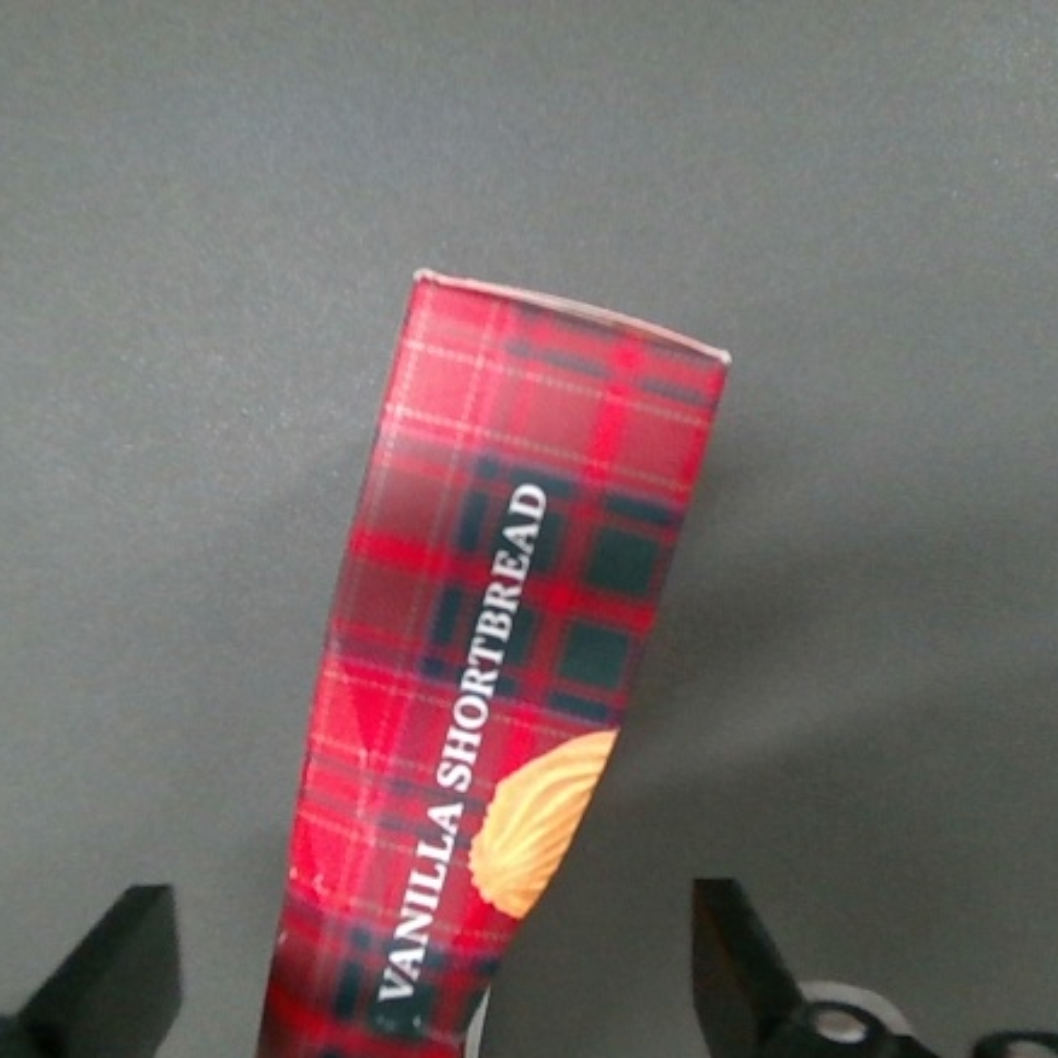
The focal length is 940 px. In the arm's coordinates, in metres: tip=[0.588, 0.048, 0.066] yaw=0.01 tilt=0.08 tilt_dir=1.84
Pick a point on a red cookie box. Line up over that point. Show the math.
Red cookie box: pixel (479, 798)
Going straight down, the gripper lands at: (427, 892)
Offset right in the picture ≈ 0.011 m
Offset up in the picture ≈ 0.029 m
Picture right, in the arm's axes = (cos(yaw), sin(yaw)) = (cos(0.01), sin(0.01)) = (1.000, 0.010)
Picture up, in the arm's axes = (-sin(yaw), cos(yaw)) = (-0.010, 1.000)
Move = offset right * picture right + offset up * picture up = 0.011 * (1.000, 0.010) + 0.029 * (-0.010, 1.000) = (0.011, 0.029) m
New position = tip + move = (0.588, 0.048) + (0.011, 0.029) = (0.599, 0.077) m
Length of the move = sqrt(0.011^2 + 0.029^2) = 0.031 m
Lined up before the move (within 0.02 m)? 0.031 >= 0.02, so no
